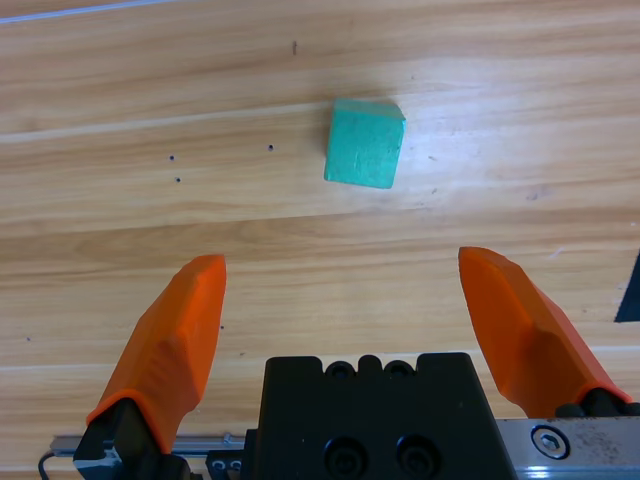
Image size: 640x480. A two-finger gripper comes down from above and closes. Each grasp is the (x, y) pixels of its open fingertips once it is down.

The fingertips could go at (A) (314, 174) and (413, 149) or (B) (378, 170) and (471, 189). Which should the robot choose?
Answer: A

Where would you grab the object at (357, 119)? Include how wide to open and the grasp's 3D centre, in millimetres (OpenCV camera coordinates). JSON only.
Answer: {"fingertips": [[312, 129], [411, 145]], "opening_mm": 62, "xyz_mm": [27, -66, 244]}

